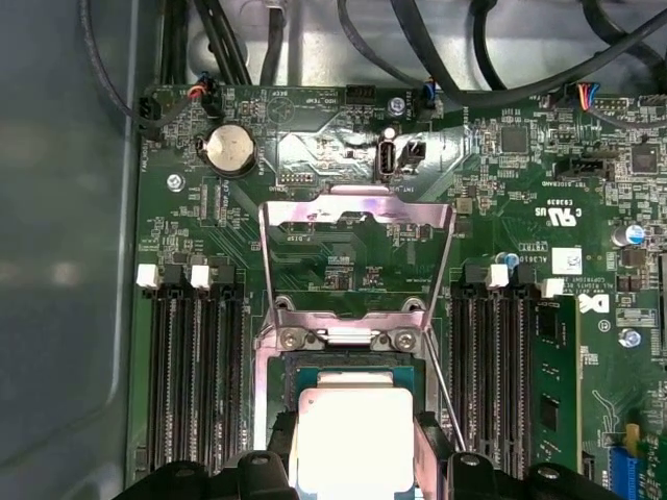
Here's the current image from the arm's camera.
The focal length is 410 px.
> Estimate the distance between the camera and the hinged silver plate seen at x=354, y=223. Reply in plain English.
Roughly 17.7 cm.
> Estimate the real-world distance between the green motherboard seen at x=314, y=156 and the spot at pixel x=188, y=374. Reply in plain English.
Somewhere around 10.5 cm.
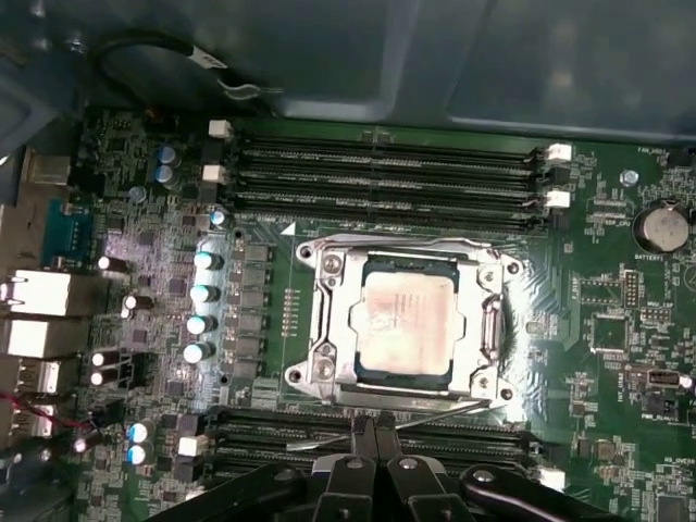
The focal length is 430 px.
> Estimate the distance between the camera and the spot at pixel x=276, y=179. Reply in plain English.
Roughly 19.9 cm.
> Estimate the real-world distance between the thin metal lever seen at x=435, y=414 and the metal-framed socket seen at x=326, y=315. Reply in plain English.
Somewhere around 6.5 cm.
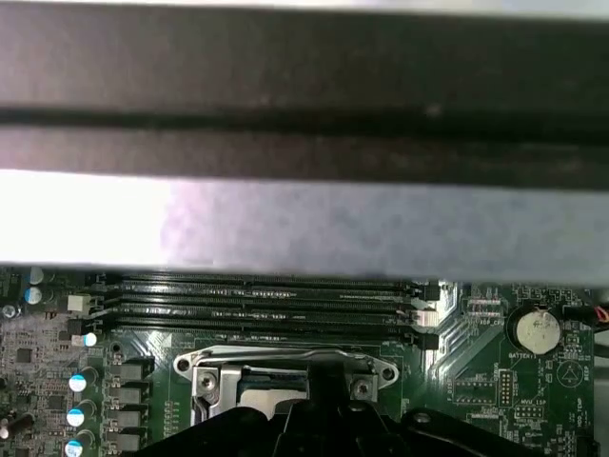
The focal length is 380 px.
> Estimate the distance between the camera and the spot at pixel x=445, y=395. Reply in plain English.
Roughly 17.3 cm.
> Estimate the real-world distance between the coin battery seen at x=536, y=330 and the socket seen at x=285, y=375. Reply in plain English.
Somewhere around 11.5 cm.
